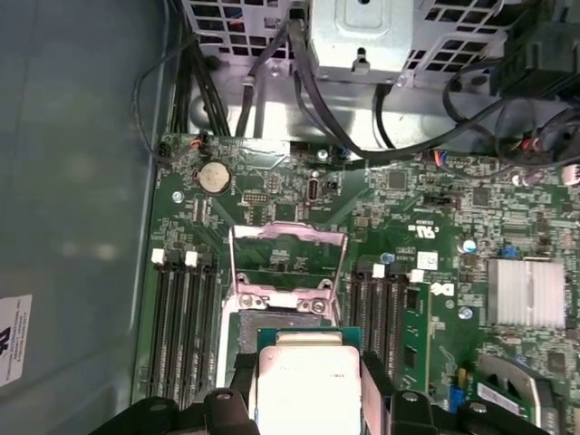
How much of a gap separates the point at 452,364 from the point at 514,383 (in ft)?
0.181

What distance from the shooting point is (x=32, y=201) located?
12.8 cm

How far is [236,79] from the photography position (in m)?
0.268

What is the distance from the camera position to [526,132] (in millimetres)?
244

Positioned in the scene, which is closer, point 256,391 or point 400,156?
point 256,391

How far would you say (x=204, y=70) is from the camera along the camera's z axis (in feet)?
0.838

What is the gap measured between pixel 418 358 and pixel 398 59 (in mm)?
162

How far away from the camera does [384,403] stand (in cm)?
10.8

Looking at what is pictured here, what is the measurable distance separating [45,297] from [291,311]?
0.440 feet

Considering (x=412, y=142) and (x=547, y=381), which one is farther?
(x=412, y=142)

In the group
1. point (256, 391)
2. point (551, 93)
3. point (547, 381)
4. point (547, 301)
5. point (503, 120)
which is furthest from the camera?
point (503, 120)

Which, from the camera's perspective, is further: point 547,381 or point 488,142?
point 488,142

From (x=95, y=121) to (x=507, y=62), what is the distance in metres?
0.214

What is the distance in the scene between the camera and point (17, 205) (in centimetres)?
12.2

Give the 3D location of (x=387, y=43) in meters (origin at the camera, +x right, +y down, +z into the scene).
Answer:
(0.046, -0.083, 0.167)

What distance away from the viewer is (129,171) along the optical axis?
8.15 inches

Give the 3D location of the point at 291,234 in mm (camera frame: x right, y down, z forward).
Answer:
(2, 9, 238)

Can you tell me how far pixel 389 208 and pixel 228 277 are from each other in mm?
116

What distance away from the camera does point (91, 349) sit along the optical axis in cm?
17.8

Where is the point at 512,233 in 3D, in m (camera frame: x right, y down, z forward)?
(0.152, 0.008, 0.242)

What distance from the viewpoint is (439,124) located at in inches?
10.35

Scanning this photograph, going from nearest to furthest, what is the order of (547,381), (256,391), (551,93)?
(256,391)
(547,381)
(551,93)

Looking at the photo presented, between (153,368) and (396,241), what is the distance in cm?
17.7
